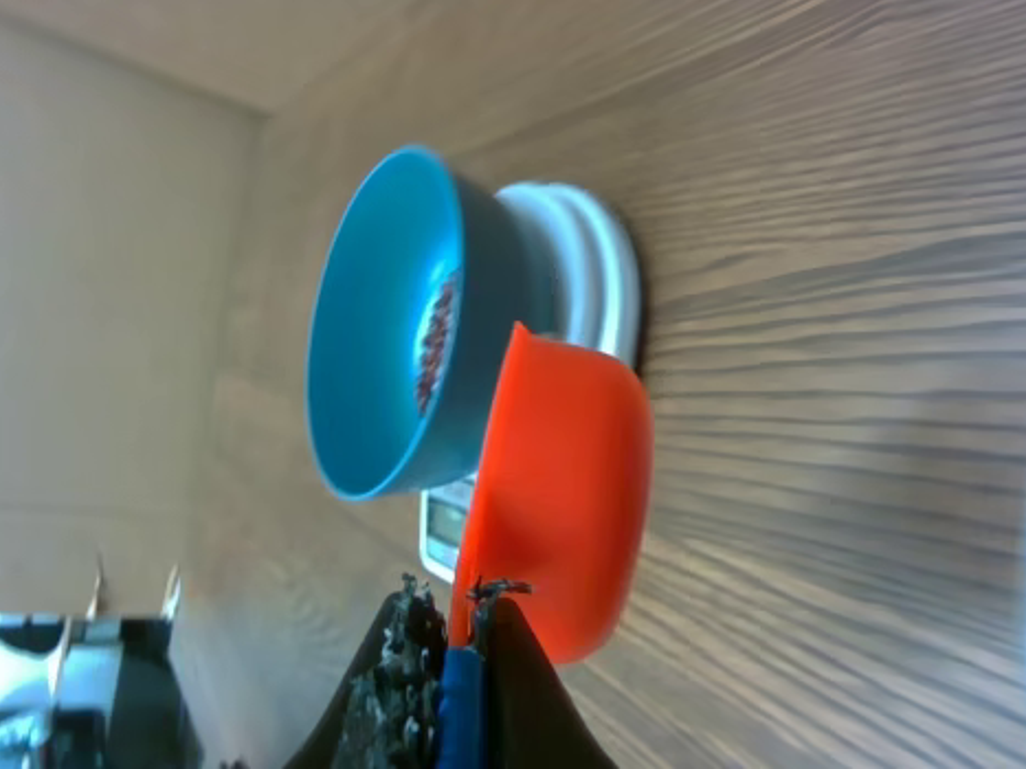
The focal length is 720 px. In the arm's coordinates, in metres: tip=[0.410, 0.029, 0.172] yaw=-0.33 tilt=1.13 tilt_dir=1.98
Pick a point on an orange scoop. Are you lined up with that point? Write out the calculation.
Orange scoop: pixel (559, 504)
Spot straight below the gripper: (1010, 616)
Error right in the image ≈ -0.007 m
Error up in the image ≈ 0.019 m
Image right, in the arm's axes = (cos(yaw), sin(yaw)) = (cos(-0.33), sin(-0.33)) = (0.946, -0.324)
Image up, in the arm's axes = (-sin(yaw), cos(yaw)) = (0.324, 0.946)
Move = error right · image right + error up · image up = -0.007 · (0.946, -0.324) + 0.019 · (0.324, 0.946) = (0.000, 0.020) m
Target = tip + move = (0.410, 0.029) + (0.000, 0.020) = (0.410, 0.049) m
Distance to move = √(0.000² + 0.020²) = 0.02000 m
Lined up (within 0.02 m)? 0.02000 ≥ 0.02, so no
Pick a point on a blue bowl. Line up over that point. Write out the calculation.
Blue bowl: pixel (427, 231)
Spot straight below the gripper: (1010, 616)
Error right in the image ≈ -0.222 m
Error up in the image ≈ 0.195 m
Image right, in the arm's axes = (cos(yaw), sin(yaw)) = (cos(-0.33), sin(-0.33)) = (0.946, -0.324)
Image up, in the arm's axes = (-sin(yaw), cos(yaw)) = (0.324, 0.946)
Move = error right · image right + error up · image up = -0.222 · (0.946, -0.324) + 0.195 · (0.324, 0.946) = (-0.147, 0.256) m
Target = tip + move = (0.410, 0.029) + (-0.147, 0.256) = (0.263, 0.285) m
Distance to move = √((-0.147)² + 0.256²) = 0.295 m
Lined up before moving (within 0.02 m)? 0.295 ≥ 0.02, so no
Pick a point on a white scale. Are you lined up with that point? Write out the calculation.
White scale: pixel (570, 227)
Spot straight below the gripper: (1010, 616)
Error right in the image ≈ -0.133 m
Error up in the image ≈ 0.166 m
Image right, in the arm's axes = (cos(yaw), sin(yaw)) = (cos(-0.33), sin(-0.33)) = (0.946, -0.324)
Image up, in the arm's axes = (-sin(yaw), cos(yaw)) = (0.324, 0.946)
Move = error right · image right + error up · image up = -0.133 · (0.946, -0.324) + 0.166 · (0.324, 0.946) = (-0.072, 0.200) m
Target = tip + move = (0.410, 0.029) + (-0.072, 0.200) = (0.338, 0.229) m
Distance to move = √((-0.072)² + 0.200²) = 0.213 m
Lined up (within 0.02 m)? 0.213 ≥ 0.02, so no
